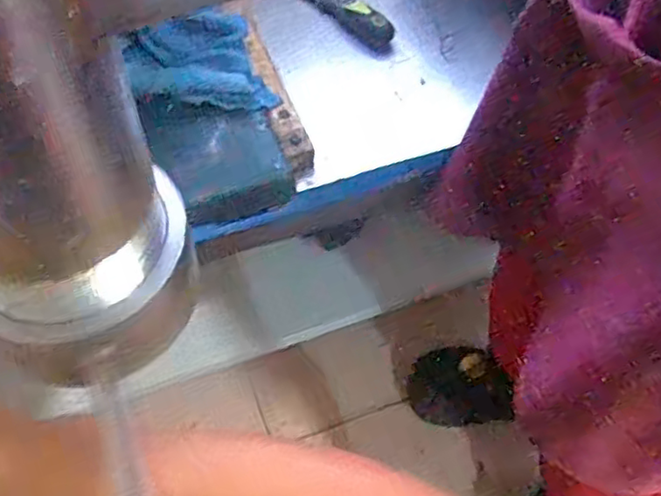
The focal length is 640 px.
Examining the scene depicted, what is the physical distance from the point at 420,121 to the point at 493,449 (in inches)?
19.57

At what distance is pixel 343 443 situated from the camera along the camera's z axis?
0.982 metres

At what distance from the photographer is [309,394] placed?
986 millimetres

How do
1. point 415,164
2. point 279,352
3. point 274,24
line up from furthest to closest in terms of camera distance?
point 279,352
point 415,164
point 274,24

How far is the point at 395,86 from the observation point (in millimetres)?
681

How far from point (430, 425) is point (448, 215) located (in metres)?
0.310

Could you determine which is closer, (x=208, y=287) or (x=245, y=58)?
(x=245, y=58)

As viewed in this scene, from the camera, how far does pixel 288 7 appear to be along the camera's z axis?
0.708 m

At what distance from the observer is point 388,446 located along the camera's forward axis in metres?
0.977

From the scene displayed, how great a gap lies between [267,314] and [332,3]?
47.7 centimetres

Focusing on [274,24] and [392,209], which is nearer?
[274,24]

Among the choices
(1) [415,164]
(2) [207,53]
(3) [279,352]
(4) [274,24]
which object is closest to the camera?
(2) [207,53]

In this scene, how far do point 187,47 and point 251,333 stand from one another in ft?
1.756

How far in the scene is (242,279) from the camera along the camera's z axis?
3.162 feet

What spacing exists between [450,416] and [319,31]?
573 millimetres

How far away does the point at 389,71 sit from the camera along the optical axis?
68.4 centimetres

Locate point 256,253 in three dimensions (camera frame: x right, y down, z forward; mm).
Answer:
(-111, 8, 960)

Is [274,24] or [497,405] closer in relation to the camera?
[274,24]

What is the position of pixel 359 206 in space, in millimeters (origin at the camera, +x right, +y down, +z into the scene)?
(42, -60, 933)

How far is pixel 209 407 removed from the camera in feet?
3.169

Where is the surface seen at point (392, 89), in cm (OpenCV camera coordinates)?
(6.6, -16.9, 68.4)

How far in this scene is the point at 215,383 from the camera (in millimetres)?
977

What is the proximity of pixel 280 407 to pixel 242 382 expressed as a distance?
6.8cm
